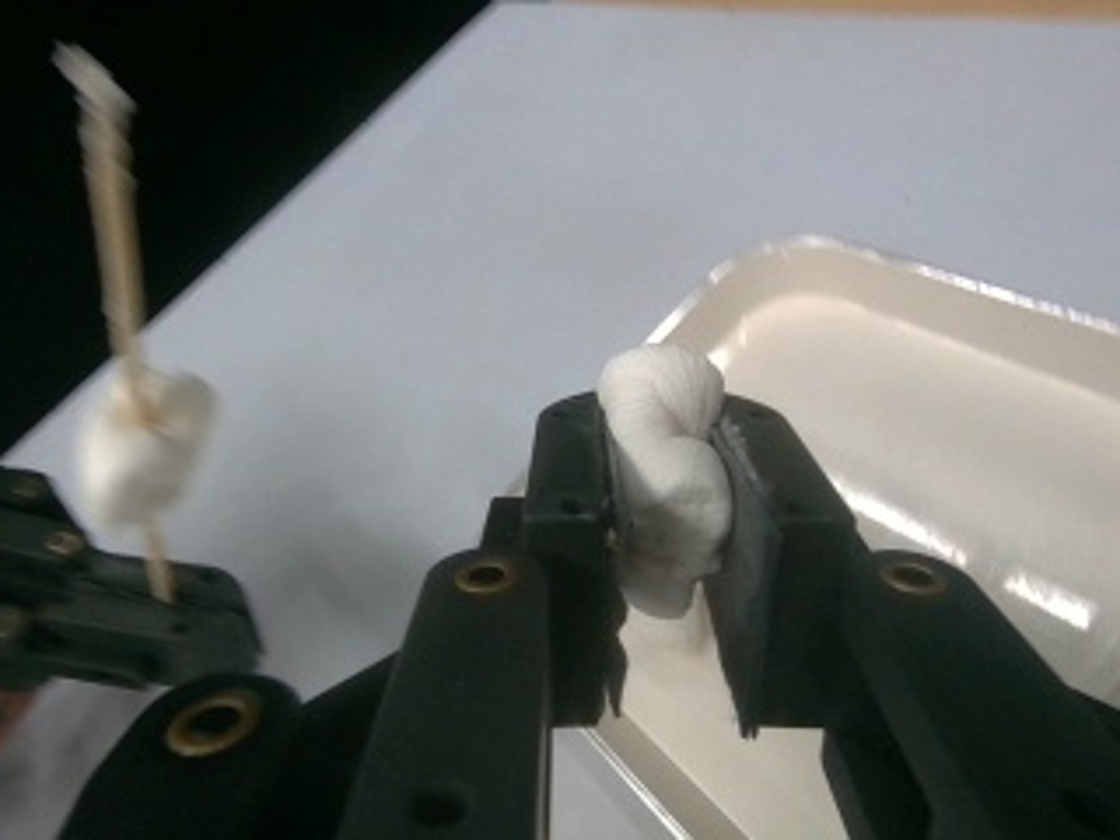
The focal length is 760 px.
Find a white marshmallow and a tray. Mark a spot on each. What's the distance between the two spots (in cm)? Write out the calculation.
White marshmallow: at (659, 390), depth ≈ 10.4 cm
Tray: at (1051, 449), depth ≈ 18.3 cm
Offset in the image plane ≈ 10.4 cm
Depth offset = 18.3 − 10.4 = 7.9 cm
Straight-line distance = √(offset in the image plane² + depth offset²) = √(10.4² + 7.9²) = 13.1 cm
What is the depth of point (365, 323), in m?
0.349
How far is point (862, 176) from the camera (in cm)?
26.6
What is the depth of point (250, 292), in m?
0.418
